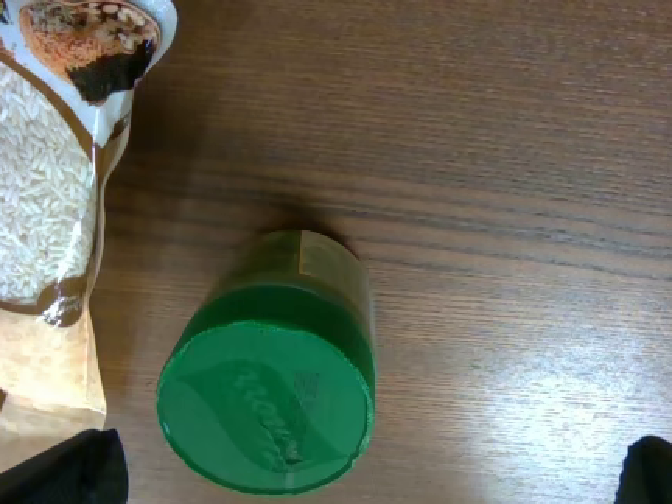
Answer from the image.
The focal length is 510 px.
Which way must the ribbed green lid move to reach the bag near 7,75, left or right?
Left.
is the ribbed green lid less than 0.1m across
Yep.
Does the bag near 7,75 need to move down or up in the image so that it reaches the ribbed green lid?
Down.
